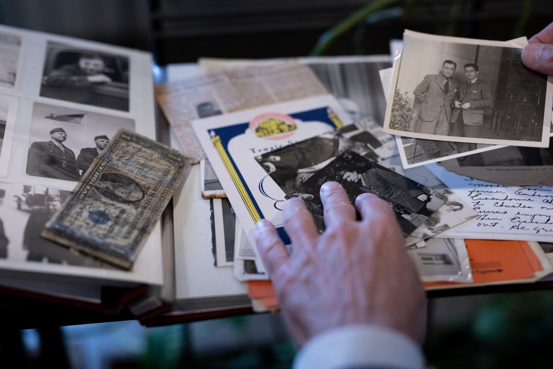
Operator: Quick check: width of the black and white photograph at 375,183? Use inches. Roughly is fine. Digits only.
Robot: 3
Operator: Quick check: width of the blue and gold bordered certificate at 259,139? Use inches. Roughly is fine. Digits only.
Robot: 5
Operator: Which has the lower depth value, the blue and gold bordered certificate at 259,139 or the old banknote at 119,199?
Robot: old banknote
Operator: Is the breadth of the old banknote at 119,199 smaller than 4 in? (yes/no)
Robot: Yes.
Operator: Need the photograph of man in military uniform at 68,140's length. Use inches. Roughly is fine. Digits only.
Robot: 3
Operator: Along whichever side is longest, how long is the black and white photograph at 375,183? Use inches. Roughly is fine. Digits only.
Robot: 4
